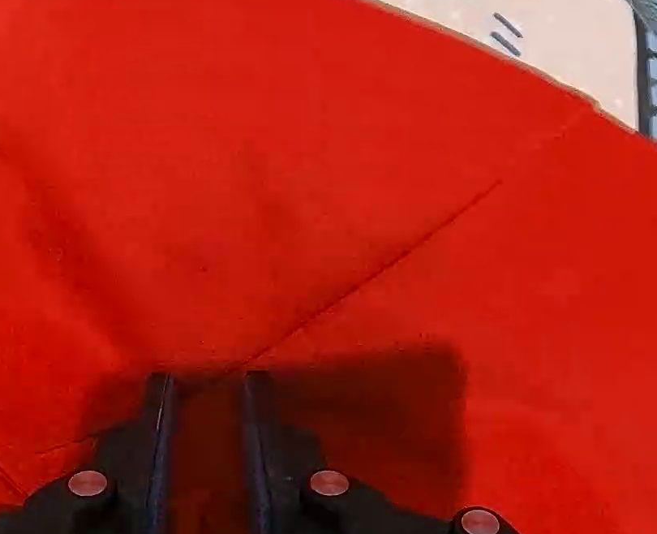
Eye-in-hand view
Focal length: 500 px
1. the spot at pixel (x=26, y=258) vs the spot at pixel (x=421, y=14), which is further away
spot at pixel (x=421, y=14)
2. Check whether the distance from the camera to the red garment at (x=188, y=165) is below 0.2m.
Yes.
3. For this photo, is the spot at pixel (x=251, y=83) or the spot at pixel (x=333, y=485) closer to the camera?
spot at pixel (x=333, y=485)
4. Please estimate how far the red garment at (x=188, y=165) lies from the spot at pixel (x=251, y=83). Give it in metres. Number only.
0.027
